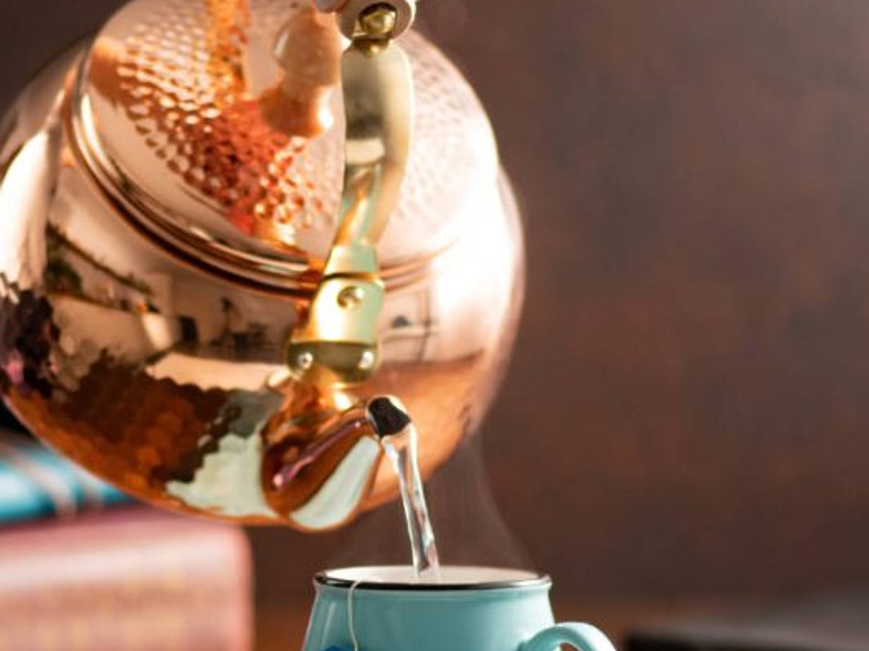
[request] What's the z-distance of the kettle lid from the camera?
[reply] 82.1 centimeters.
